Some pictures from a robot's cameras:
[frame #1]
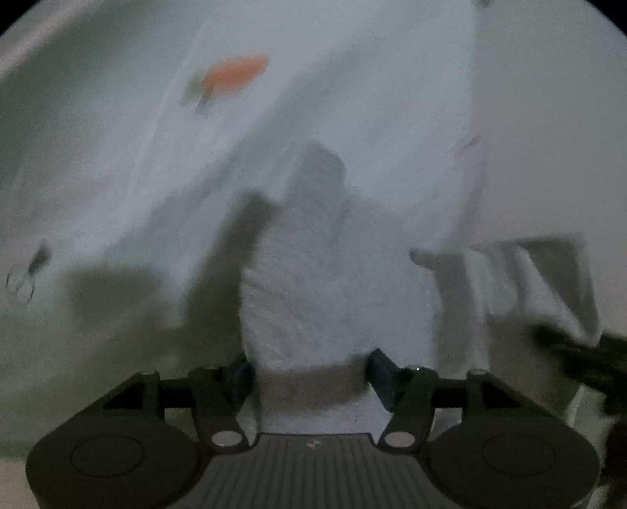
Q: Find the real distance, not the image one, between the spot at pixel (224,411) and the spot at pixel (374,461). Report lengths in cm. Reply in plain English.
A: Estimated: 4.1 centimetres.
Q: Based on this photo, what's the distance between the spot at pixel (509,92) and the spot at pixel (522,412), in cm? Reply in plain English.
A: I'd say 44.3 centimetres.
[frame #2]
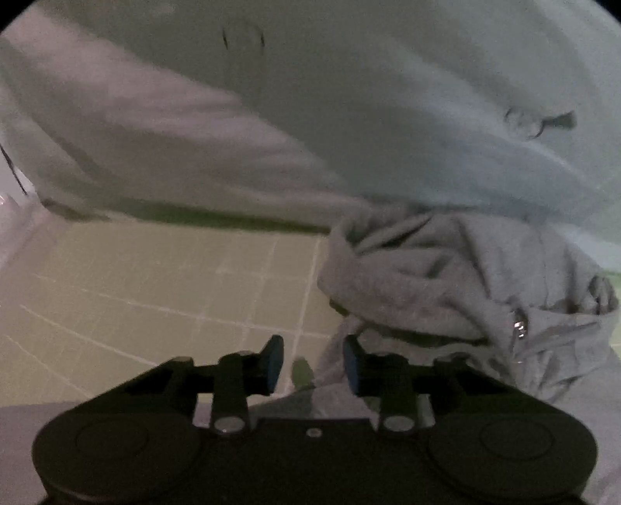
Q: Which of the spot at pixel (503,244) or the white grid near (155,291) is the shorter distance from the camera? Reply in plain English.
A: That would be the spot at pixel (503,244).
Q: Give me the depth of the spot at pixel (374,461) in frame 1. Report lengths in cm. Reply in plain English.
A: 5.0 centimetres, roughly.
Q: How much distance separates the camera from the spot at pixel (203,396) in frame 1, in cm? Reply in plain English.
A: Roughly 7.4 centimetres from the viewpoint.
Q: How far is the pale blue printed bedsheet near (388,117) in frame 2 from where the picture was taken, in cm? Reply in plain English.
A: I'd say 15.4 centimetres.
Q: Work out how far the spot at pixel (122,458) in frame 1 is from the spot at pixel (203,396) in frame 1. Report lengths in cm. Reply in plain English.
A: Around 3.4 centimetres, point to point.
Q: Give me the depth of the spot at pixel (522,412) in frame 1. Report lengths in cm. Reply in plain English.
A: The depth is 5.9 centimetres.
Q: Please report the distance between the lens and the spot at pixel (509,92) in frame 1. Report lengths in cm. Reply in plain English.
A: It's roughly 29.8 centimetres from the lens.
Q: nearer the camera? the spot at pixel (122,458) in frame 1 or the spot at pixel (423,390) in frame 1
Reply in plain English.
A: The spot at pixel (122,458) in frame 1 is in front.
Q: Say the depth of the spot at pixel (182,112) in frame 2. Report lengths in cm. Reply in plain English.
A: It's about 17.7 centimetres away.
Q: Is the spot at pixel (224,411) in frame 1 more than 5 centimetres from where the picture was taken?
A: yes
